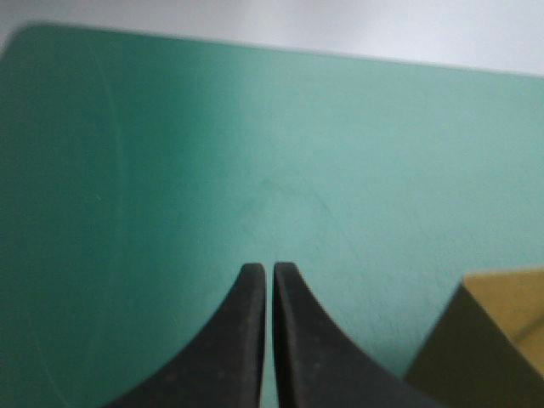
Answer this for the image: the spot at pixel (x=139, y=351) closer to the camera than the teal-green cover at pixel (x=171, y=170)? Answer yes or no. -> Yes.
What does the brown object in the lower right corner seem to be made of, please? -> Cardboard, it seems
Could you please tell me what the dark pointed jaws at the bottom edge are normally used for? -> Gripping and picking up objects
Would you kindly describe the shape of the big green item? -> It looks flat and roughly rectangular, with a rounded corner at the upper left.
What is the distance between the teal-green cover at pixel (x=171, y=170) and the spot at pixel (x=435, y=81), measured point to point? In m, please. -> About 0.360 m.
